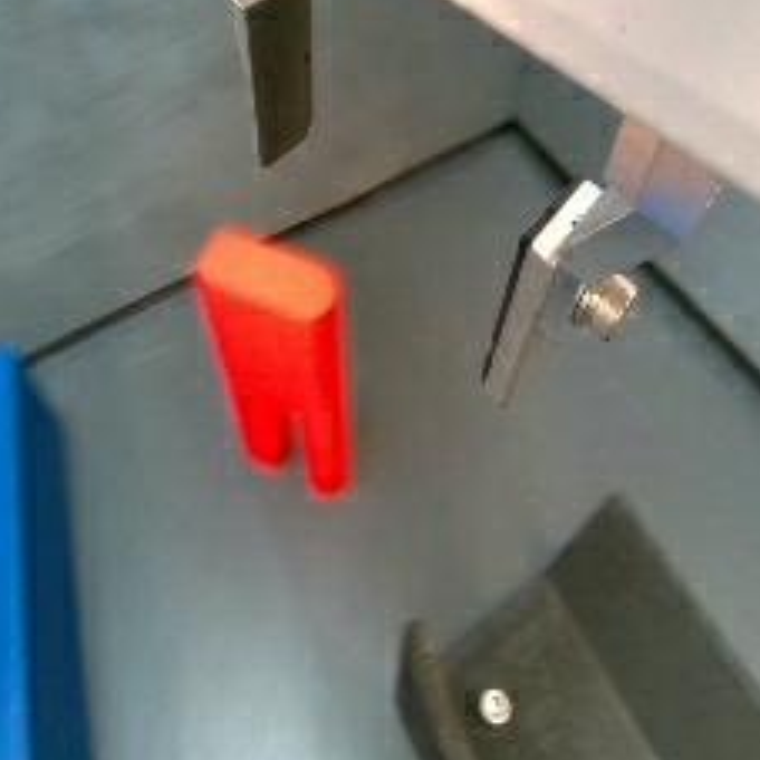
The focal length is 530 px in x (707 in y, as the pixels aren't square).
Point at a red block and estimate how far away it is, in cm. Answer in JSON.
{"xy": [272, 313], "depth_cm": 18.0}
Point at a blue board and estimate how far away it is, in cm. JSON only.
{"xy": [11, 694], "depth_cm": 17.1}
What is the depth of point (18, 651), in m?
0.177
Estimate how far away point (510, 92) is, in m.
0.378
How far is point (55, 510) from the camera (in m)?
0.236
